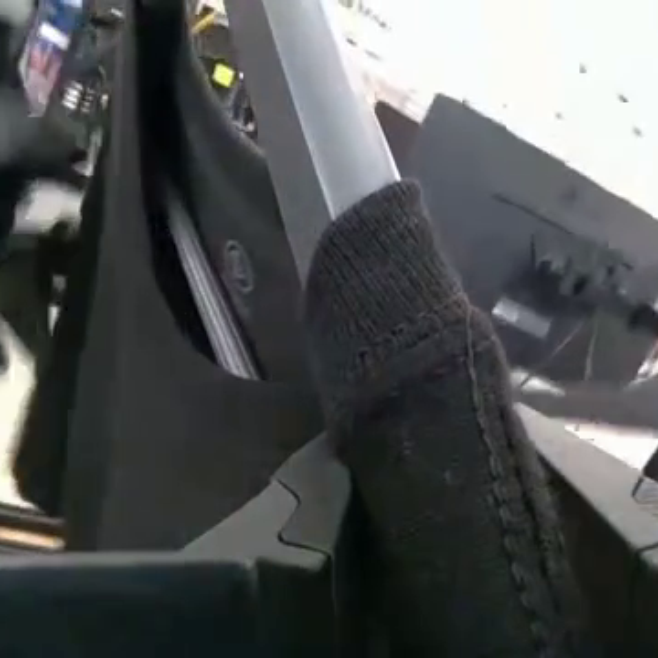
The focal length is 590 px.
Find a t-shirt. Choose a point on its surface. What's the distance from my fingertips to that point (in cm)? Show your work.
Where the fingertips would meet: at (443, 431), depth ≈ 10.9 cm
T-shirt: at (426, 403), depth ≈ 7.8 cm
Ahead = object depth - fingertip depth = 7.8 - 10.9 = -3.1 cm
Right of the fingertips ≈ -0.5 cm
Down from the fingertips ≈ -0.9 cm
Distance = sqrt(ahead^2 + right^2 + down^2) = sqrt((-3.1)^2 + (-0.5)^2 + (-0.9)^2) = 3.3 cm
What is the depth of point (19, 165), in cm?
32.5
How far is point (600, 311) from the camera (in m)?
1.077
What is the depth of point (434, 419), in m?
0.077
